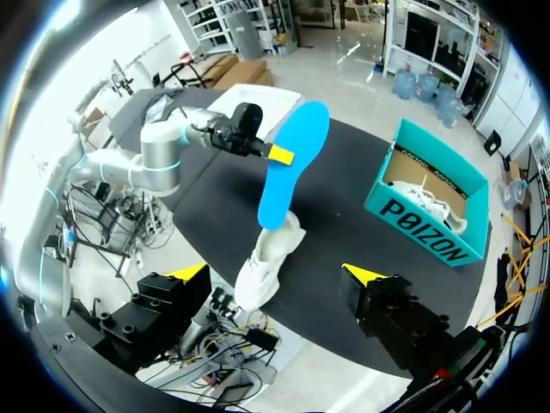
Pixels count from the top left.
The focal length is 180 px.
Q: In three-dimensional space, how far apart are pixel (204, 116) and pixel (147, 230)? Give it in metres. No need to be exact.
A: approx 1.73 metres
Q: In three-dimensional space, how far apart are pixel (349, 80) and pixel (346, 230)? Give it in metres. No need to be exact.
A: approx 2.38 metres
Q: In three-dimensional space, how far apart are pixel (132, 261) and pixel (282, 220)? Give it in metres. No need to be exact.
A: approx 2.05 metres
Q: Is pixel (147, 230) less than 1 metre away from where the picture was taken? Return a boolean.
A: false
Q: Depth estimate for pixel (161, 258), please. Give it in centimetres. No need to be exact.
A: 142 centimetres.
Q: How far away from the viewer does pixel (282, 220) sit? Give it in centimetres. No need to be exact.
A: Roughly 34 centimetres from the viewpoint.
